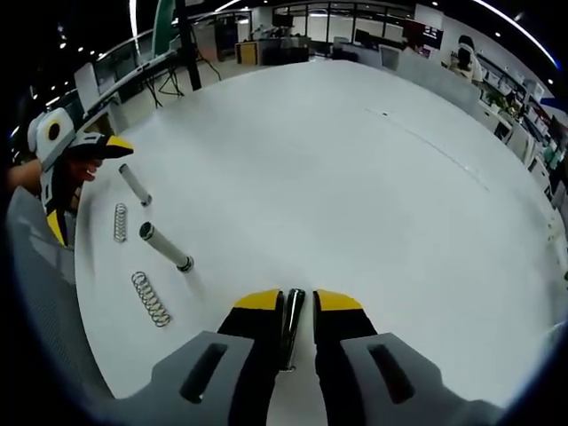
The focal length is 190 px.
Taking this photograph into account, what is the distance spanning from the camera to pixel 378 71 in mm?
663

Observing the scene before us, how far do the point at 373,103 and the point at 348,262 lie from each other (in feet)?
1.243

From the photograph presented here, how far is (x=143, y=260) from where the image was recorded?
136mm

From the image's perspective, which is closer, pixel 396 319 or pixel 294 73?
pixel 396 319

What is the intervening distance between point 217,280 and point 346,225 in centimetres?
11.7

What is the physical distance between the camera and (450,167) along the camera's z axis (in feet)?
0.717

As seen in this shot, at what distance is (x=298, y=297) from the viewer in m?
0.117

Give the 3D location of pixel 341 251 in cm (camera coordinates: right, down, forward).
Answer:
(4.0, 3.4, 14.5)

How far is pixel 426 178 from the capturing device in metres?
0.198

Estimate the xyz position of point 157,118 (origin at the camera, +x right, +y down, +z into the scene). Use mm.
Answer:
(-346, -235, 352)

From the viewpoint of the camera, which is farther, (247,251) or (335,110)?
(335,110)

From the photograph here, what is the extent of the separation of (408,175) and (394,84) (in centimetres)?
58.5

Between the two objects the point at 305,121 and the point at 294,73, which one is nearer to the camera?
the point at 305,121

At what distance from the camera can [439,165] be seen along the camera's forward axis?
21.9 cm

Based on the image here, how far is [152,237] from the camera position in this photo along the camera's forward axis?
94mm

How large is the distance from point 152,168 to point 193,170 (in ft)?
0.291

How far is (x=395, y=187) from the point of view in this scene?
0.187m

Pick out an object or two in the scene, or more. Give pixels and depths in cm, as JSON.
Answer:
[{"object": "white tabletop", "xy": [355, 161], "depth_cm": 21.4}, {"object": "gripped pin", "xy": [291, 324], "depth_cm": 10.7}]
